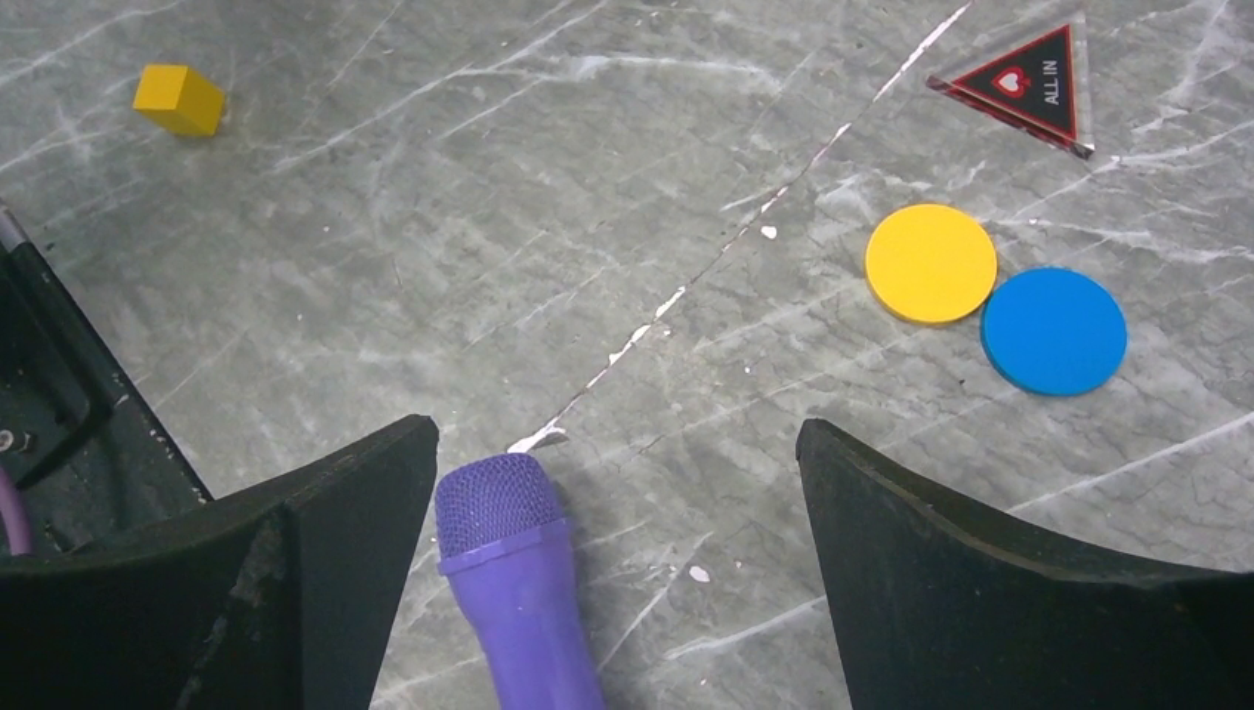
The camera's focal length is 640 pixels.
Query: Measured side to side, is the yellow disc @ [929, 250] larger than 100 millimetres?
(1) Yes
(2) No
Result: 2
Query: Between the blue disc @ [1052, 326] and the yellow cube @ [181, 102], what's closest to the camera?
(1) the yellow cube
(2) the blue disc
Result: 2
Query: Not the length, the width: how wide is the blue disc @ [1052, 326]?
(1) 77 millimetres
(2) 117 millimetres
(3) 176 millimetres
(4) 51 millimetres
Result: 4
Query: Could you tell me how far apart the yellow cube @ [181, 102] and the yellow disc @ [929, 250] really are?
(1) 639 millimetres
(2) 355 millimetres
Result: 2
